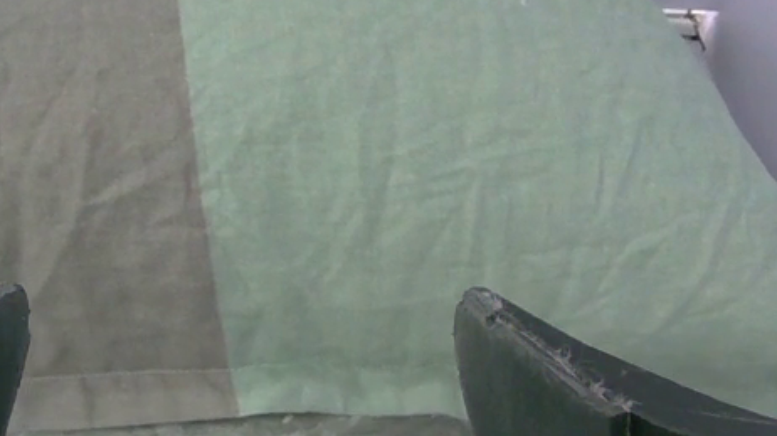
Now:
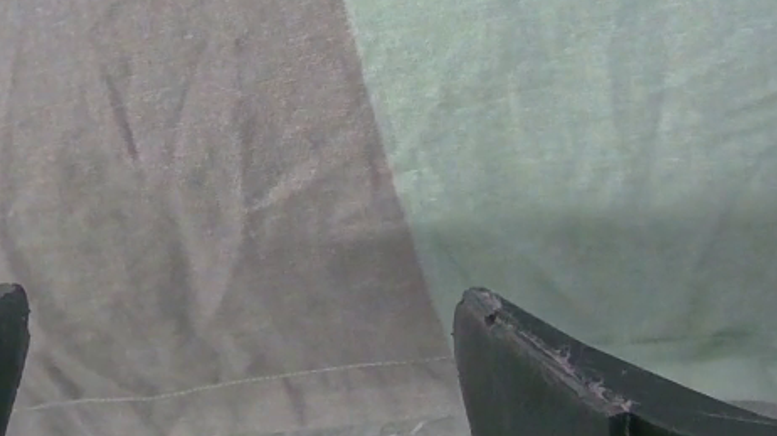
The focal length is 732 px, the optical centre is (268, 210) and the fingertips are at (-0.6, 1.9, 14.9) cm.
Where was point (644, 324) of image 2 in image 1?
[371, 343]
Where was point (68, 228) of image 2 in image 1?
out of view
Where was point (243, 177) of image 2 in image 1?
[84, 176]
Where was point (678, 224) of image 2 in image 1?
[395, 257]
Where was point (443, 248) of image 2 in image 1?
[231, 257]
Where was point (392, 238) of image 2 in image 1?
[194, 243]
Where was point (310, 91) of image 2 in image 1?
[149, 117]
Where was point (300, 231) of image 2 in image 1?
[122, 228]
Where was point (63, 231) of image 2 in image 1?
out of view
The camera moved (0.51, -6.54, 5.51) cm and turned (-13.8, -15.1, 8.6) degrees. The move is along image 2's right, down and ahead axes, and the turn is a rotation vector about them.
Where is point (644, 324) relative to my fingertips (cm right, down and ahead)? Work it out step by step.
Match in image 1: (371, 343)
Lens distortion: small
With the camera's turn undone = (371, 343) rotated by (13.8, 15.1, -8.6) degrees = (585, 135)
Shift in y = 135 − 324 = -189 px
Pixels from centre = 135 − 210 = -75 px
Depth = (focal length × move down − pixels from centre × move ahead) ÷ shift = (732 × (-6.54) − (-75) × 5.51) ÷ (-189) = (-4787.28 − (-413.25)) ÷ (-189) = -4374.03 ÷ (-189) = 23.1 cm
Right of the camera = (x − centre x) × depth ÷ focal length = (644 − 268) × 23.1 ÷ 732 = 11.9 cm
Down from the camera = (y − centre y) × depth ÷ focal length = (324 − 210) × 23.1 ÷ 732 = 3.6 cm
From the fingertips = (right, down, depth) − fingertips = (11.9, 3.6, 23.1) − (-0.6, 1.9, 14.9) = (12.5, 1.7, 8.2) cm
Would the fingertips close on that exact spot? no
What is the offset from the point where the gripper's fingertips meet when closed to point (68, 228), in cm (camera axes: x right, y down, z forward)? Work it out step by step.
Match in image 1: out of view, so can't triangulate
Estimated depth ≈ 24.4 cm
Right of the camera = (x − centre x) × depth ÷ focal length = (68 − 268) × 24.4 ÷ 732 = -6.7 cm
Down from the camera = (y − centre y) × depth ÷ focal length = (228 − 210) × 24.4 ÷ 732 = 0.6 cm
From the fingertips = (right, down, depth) − fingertips = (-6.7, 0.6, 24.4) − (-0.6, 1.9, 14.9) = (-6.1, -1.3, 9.5) cm
Would the fingertips close on that exact spot? no
